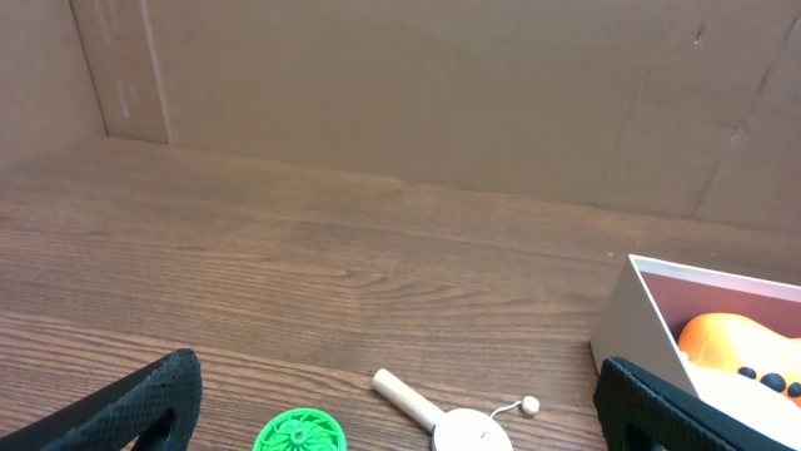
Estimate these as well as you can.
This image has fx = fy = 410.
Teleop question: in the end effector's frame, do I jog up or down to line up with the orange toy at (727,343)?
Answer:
down
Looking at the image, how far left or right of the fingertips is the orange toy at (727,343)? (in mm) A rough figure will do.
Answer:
right: 224 mm
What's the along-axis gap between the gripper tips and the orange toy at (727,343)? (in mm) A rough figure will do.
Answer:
143 mm
